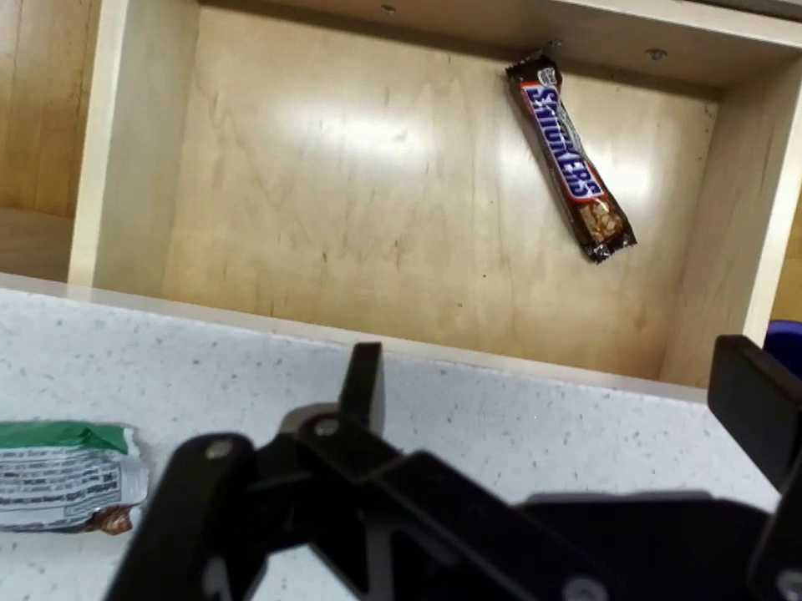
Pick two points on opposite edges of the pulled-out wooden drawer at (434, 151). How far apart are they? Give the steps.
True span ≈ 36.4 cm
Endpoints: (92, 96), (793, 210)
Span in the image = sqrt((793 - 92)^2 + (210 - 96)^2) = 710 px
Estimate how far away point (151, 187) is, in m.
0.374
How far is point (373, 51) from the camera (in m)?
0.396
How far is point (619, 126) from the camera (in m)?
0.405
